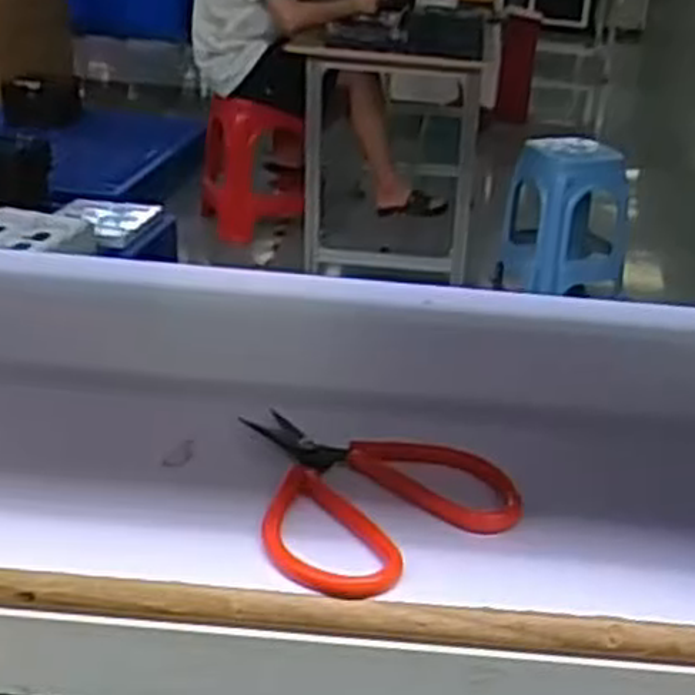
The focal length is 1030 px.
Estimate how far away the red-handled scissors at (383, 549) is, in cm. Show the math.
Edge pixels: (242, 424), (513, 480)
Actual size parallel to the image plane: about 11.1 cm
Apparent size = sqrt((513 - 242)^2 + (480 - 424)^2) = 277 px
Depth = focal length * actual size / apparent size = 1030 * 11.1 / 277 = 41.3 cm
